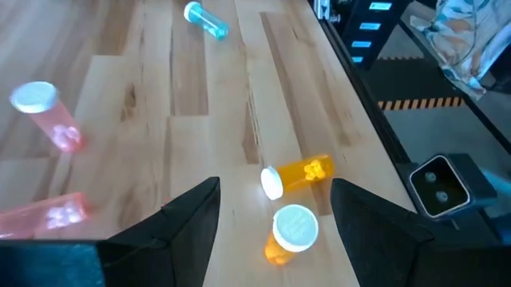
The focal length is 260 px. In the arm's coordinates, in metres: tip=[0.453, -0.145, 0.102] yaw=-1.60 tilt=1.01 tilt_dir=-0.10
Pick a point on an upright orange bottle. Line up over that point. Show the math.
Upright orange bottle: pixel (295, 231)
Going straight down, the gripper lands at: (254, 260)
Error right in the picture ≈ 0.017 m
Error up in the picture ≈ 0.001 m
Picture right, in the arm's axes = (cos(yaw), sin(yaw)) = (cos(-1.60), sin(-1.60)) = (-0.029, -1.000)
Picture up, in the arm's axes = (-sin(yaw), cos(yaw)) = (1.000, -0.029)
Move = error right × picture right + error up × picture up = 0.017 × (-0.029, -1.000) + 0.001 × (1.000, -0.029) = (0.001, -0.017) m
Goal = tip + move = (0.453, -0.145) + (0.001, -0.017) = (0.454, -0.162) m
Length of the move = √(0.001² + (-0.017)²) = 0.017 m
Lined up already (within 0.02 m)? 0.017 < 0.02, so yes
